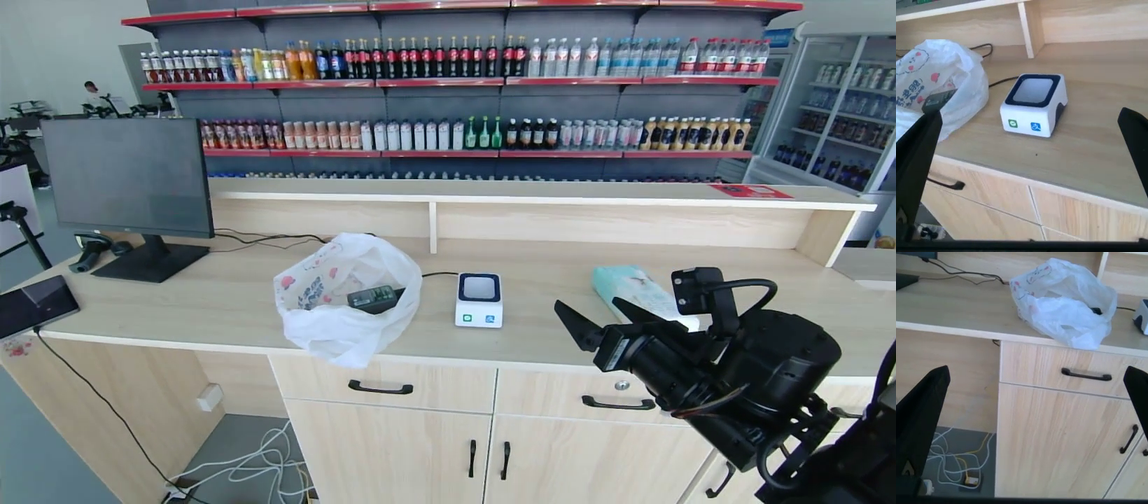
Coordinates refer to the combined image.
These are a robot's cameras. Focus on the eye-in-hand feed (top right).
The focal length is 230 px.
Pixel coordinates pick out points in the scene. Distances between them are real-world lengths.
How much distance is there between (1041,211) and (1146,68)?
14.34 inches

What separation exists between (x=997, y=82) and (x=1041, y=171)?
12.29 inches

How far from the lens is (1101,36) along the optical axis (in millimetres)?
619

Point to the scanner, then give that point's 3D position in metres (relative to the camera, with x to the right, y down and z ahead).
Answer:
[1032, 105], at (0.018, -0.034, 0.379)

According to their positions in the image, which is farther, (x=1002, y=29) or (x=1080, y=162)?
(x=1002, y=29)

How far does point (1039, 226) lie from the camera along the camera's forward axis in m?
0.44

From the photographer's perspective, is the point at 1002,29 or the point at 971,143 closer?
the point at 971,143

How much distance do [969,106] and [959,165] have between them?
12.0cm

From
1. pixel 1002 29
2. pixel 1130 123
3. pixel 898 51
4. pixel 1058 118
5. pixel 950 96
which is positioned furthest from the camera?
pixel 898 51

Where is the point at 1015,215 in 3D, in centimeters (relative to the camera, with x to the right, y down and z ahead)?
(-1.3, 17.9, 45.7)

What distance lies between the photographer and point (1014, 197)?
1.318ft

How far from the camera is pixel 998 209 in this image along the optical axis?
47.8cm

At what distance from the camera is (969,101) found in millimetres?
454

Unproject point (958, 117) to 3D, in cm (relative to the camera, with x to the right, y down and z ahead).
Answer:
(-12.4, -1.5, 44.4)

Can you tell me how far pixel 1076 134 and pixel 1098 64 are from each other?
0.772 feet

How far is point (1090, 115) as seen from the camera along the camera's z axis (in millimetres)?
415

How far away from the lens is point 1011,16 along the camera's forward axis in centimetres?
68.2

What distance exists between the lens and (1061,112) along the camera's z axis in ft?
1.40
